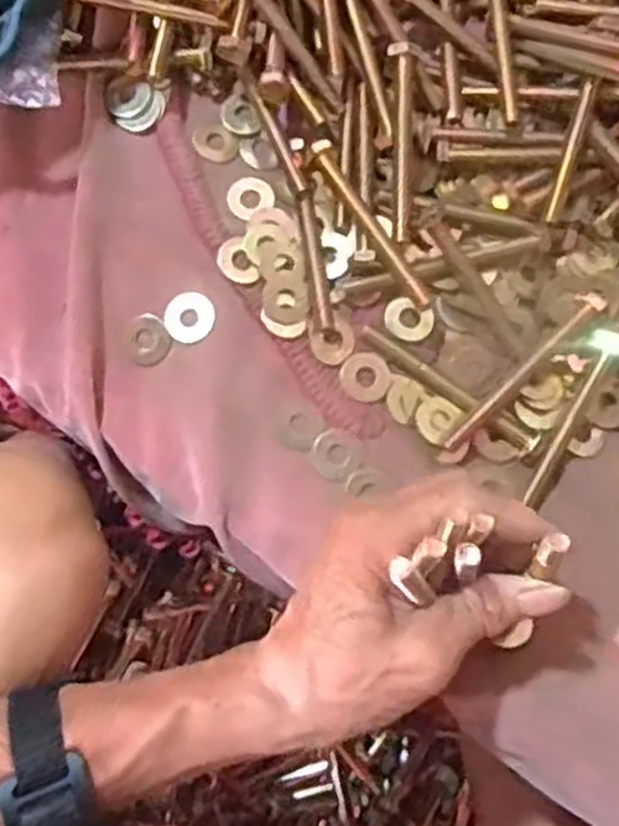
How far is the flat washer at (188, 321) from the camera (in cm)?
44.8
